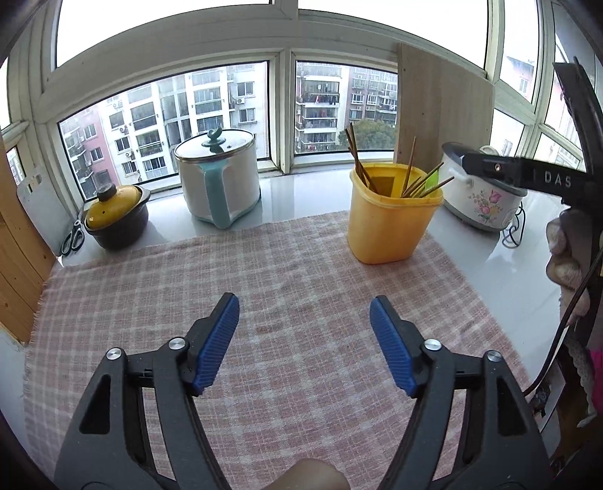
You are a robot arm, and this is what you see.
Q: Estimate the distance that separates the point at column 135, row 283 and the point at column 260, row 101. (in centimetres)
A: 51.6 centimetres
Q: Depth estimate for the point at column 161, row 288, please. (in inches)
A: 13.0 inches
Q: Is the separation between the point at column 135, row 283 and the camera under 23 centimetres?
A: No
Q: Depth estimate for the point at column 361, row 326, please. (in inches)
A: 11.9 inches
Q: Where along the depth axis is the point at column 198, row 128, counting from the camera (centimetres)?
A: 52.1 centimetres
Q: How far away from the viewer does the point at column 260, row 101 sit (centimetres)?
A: 52.7 centimetres
